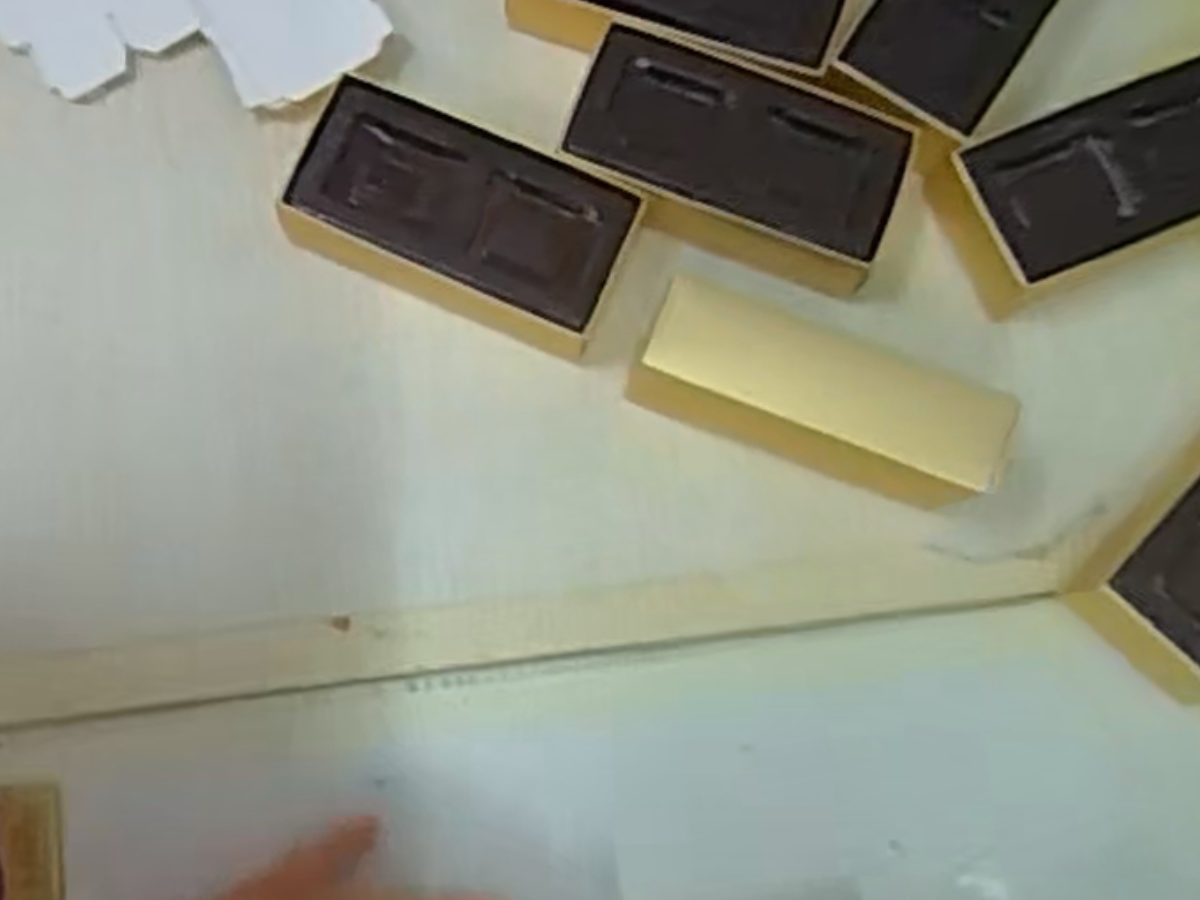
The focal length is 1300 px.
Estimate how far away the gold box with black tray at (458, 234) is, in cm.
45.0
